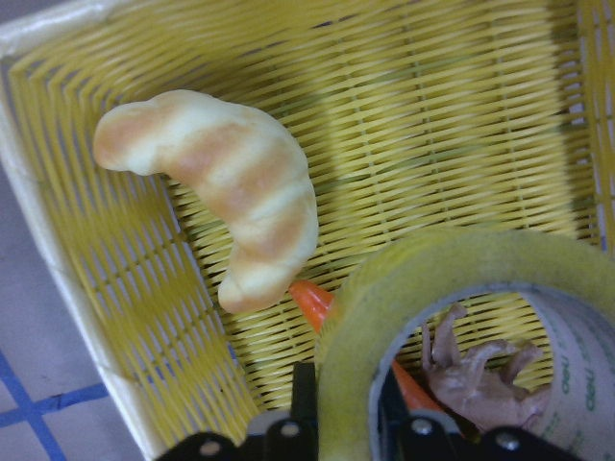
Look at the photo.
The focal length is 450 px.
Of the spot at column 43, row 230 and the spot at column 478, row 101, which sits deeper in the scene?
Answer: the spot at column 478, row 101
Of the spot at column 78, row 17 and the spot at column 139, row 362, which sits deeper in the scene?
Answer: the spot at column 139, row 362
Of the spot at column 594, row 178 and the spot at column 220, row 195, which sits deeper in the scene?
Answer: the spot at column 594, row 178
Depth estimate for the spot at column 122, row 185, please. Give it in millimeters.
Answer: 206 mm
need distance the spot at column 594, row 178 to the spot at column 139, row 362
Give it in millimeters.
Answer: 242 mm
